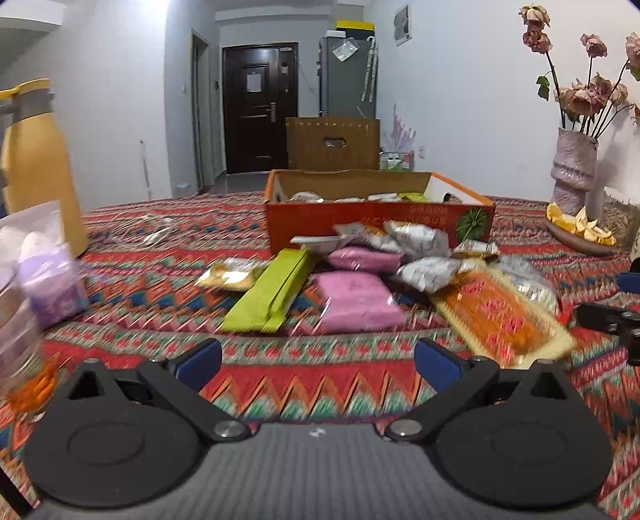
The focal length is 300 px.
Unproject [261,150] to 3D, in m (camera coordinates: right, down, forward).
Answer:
(-0.927, -1.736, 4.512)

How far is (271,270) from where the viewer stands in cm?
30.9

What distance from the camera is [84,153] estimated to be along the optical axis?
2.18 meters

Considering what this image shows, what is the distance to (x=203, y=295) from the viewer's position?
300 millimetres

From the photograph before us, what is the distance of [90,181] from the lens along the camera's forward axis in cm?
231.5

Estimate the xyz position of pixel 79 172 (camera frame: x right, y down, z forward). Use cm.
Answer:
(-243.1, -90.2, 224.9)

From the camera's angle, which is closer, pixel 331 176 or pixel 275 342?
pixel 275 342

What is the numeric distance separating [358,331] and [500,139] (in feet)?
4.00

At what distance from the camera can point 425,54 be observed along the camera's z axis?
1.54 m

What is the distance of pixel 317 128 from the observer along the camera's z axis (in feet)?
3.87

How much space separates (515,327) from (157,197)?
115.38 inches

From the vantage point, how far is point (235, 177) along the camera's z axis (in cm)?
438.3

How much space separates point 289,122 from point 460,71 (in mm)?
950

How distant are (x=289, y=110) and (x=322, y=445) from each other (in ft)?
16.00

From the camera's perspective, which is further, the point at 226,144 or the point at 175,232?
the point at 226,144

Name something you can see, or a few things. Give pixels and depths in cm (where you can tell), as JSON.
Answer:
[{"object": "long orange cracker pack", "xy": [503, 315], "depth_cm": 23.9}, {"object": "green packet", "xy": [269, 294], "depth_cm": 27.1}, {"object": "orange cardboard box", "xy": [378, 221]}, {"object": "yellow thermos", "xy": [36, 167]}, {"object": "purple tissue pack", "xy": [50, 280]}]

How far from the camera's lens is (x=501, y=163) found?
1063 millimetres

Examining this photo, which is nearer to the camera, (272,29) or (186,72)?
(186,72)
